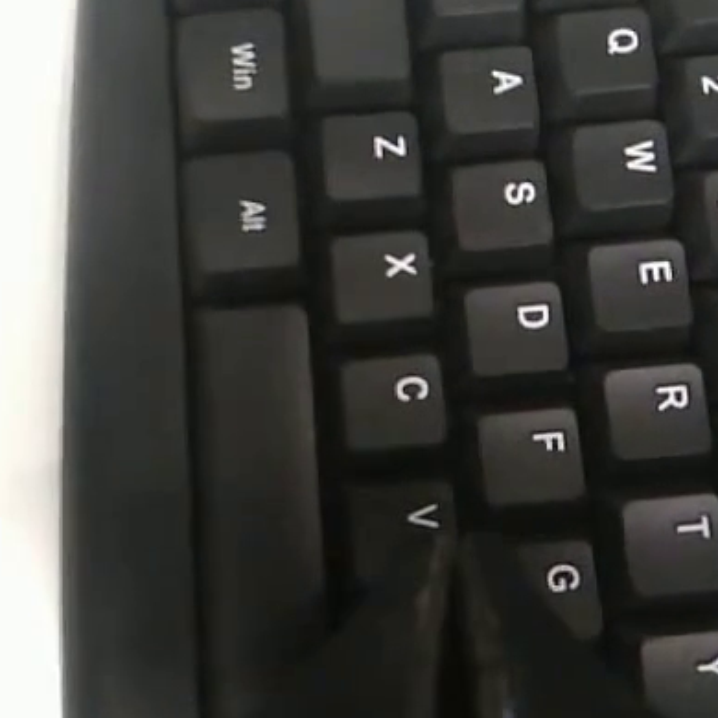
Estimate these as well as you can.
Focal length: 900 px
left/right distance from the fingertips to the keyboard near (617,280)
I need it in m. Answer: Right: 0.025 m
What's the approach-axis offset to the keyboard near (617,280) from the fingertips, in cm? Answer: 3.0 cm
